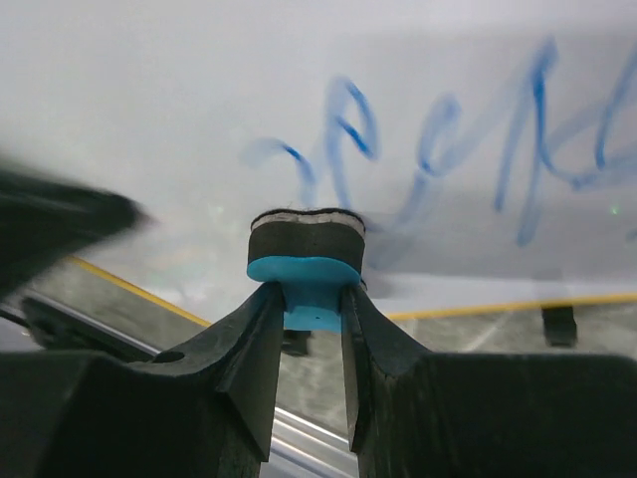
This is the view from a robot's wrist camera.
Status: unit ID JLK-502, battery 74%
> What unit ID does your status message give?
JLK-502
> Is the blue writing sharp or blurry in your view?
Blurry
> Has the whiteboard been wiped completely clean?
No, it still has blue marks on it.
> How far away from the viewer does pixel (172, 330) sit? Use mm. Answer in a sentence.
The depth at pixel (172, 330) is 363 mm.
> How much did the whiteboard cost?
I can't tell its price from the photo.
